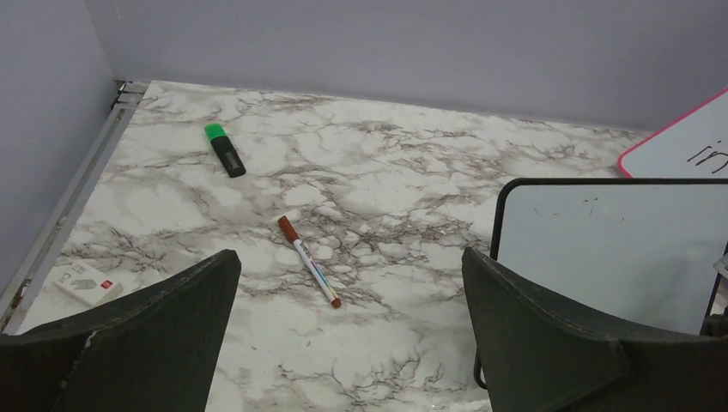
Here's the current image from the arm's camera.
Scanning sideways across the image, starting from which edge, left or right, would the small white box seen at 92,287 turn up sooner? left
If the robot was trying to centre the small white box seen at 92,287, did its aim overshoot to the right? yes
